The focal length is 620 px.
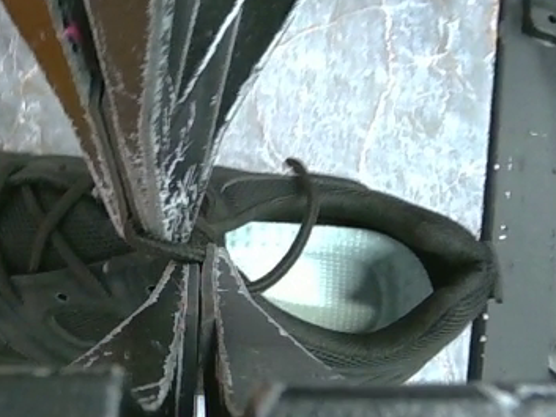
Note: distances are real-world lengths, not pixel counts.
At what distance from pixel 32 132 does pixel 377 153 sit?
0.181 m

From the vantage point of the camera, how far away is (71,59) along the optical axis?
3.93 inches

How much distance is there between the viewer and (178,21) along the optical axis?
4.15 inches

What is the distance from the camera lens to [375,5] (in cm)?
36.6

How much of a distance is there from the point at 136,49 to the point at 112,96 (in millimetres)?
14

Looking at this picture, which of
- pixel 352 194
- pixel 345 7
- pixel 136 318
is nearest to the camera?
pixel 136 318

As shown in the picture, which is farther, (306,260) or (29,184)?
(306,260)

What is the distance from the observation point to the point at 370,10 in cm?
36.4

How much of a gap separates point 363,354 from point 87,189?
0.107 metres

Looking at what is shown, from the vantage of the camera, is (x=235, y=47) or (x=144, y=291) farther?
(x=144, y=291)

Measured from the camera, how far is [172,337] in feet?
0.300

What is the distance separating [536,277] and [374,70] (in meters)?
0.145

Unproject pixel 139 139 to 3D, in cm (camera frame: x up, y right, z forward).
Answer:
(1.3, -2.5, 11.0)

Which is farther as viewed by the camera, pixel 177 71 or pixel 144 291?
pixel 144 291

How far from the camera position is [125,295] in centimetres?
19.2

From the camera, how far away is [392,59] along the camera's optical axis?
36.1cm

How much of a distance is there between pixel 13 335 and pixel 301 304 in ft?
0.370

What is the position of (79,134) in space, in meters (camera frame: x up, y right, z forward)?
(0.014, -0.038, 0.116)

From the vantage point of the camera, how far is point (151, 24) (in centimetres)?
8.8

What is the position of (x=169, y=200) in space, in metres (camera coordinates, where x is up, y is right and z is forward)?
(0.002, -0.023, 0.127)

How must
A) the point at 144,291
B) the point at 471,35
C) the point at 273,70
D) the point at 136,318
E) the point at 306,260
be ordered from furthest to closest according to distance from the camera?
the point at 471,35, the point at 273,70, the point at 306,260, the point at 144,291, the point at 136,318

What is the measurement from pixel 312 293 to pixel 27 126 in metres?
0.157

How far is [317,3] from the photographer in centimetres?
35.4
